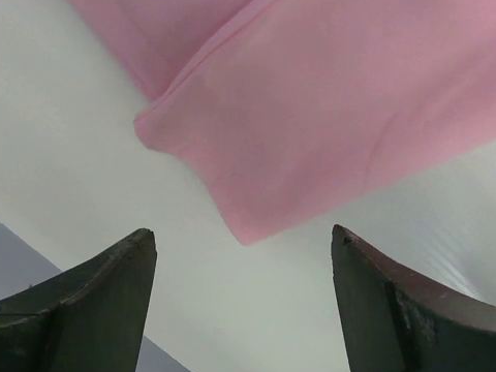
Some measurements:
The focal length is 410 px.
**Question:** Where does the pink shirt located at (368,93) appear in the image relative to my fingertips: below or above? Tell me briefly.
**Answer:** The pink shirt located at (368,93) appears above the fingertips in the image.

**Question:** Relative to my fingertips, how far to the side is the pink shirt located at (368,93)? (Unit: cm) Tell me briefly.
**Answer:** Maybe 5.6cm to the right.

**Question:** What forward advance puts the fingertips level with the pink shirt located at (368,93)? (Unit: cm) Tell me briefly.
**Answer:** Around 6.6cm forward.

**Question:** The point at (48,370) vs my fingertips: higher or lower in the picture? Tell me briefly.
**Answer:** The point at (48,370) is lower in the picture.

